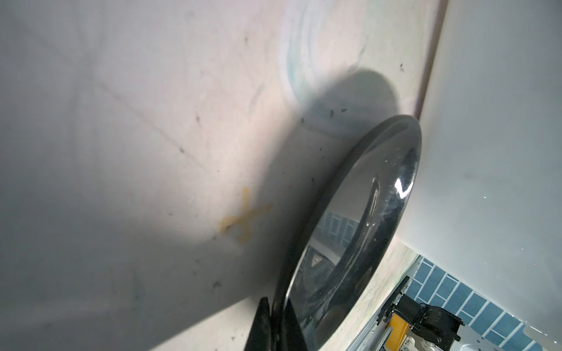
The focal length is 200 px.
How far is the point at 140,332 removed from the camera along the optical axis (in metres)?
0.064

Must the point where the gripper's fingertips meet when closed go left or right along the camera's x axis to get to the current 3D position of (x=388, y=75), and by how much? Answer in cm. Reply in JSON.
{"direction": "right", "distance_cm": 5.9}

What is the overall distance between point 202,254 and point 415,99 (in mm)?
159

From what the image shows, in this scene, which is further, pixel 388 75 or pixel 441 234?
pixel 441 234

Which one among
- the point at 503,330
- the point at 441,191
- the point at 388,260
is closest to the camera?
the point at 441,191

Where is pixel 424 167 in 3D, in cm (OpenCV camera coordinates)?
(12.1, -1.9, 15.8)

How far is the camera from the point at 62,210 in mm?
40

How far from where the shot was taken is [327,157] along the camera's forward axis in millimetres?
90

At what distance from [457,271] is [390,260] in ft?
0.507

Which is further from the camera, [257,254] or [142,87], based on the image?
[257,254]

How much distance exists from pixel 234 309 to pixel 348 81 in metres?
0.105

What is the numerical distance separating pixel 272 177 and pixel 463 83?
0.425 ft

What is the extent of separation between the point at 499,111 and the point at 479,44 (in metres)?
0.035

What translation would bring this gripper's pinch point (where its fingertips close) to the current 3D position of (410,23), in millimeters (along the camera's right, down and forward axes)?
(66, -126, 0)

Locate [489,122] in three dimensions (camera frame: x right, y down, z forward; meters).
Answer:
(0.124, -0.038, 0.114)

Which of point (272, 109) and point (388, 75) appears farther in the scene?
point (388, 75)

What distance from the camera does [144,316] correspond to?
2.45 inches

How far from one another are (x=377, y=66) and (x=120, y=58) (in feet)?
0.321

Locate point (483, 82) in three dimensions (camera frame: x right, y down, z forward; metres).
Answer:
(0.115, -0.056, 0.108)

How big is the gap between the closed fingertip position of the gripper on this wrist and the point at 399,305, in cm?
66.3

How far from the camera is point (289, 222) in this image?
3.60 inches

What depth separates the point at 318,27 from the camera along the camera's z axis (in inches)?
2.46

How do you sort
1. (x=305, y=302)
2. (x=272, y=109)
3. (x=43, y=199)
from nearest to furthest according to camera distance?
(x=43, y=199), (x=272, y=109), (x=305, y=302)

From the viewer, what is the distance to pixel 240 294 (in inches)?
3.50

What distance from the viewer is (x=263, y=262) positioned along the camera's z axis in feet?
0.300

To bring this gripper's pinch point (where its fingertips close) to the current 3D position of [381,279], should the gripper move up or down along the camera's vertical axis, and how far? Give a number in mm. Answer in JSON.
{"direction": "down", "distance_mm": 92}

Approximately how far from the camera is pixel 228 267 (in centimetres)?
7.7
